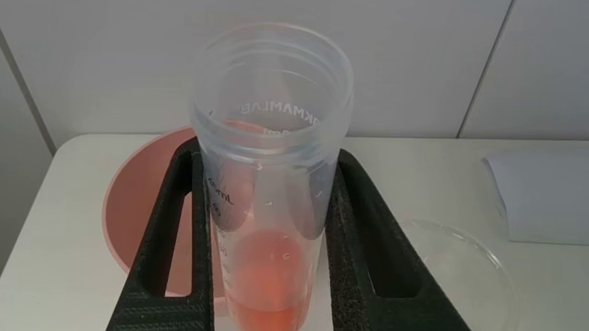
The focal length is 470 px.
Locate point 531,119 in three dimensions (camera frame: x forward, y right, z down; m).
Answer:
(0.463, 0.213, -0.042)

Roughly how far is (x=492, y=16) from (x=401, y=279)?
346 mm

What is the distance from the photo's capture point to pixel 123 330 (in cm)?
7.0

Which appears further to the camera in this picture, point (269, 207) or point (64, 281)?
point (64, 281)

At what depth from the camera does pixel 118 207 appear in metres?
0.318

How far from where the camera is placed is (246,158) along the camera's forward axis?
97 mm

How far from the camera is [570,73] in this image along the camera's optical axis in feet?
1.399

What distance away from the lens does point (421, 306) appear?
0.079 metres

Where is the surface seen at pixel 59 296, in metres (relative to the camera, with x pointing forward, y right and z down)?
(0.337, -0.180, 0.101)

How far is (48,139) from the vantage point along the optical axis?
456 millimetres

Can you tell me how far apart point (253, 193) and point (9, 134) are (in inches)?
17.92

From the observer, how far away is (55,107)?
422mm

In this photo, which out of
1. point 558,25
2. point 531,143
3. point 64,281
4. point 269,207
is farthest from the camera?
point 531,143

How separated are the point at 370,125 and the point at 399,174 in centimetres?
5.9

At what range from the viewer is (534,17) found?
0.384m

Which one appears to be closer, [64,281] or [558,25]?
[64,281]

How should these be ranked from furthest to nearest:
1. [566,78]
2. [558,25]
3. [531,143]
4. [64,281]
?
[531,143], [566,78], [558,25], [64,281]

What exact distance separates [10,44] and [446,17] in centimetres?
35.5

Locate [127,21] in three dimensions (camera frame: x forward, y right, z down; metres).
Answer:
(0.358, -0.133, -0.115)

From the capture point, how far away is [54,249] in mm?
362

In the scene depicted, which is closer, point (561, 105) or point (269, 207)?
point (269, 207)

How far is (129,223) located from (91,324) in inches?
3.18

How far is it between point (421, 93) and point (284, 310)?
33.4cm
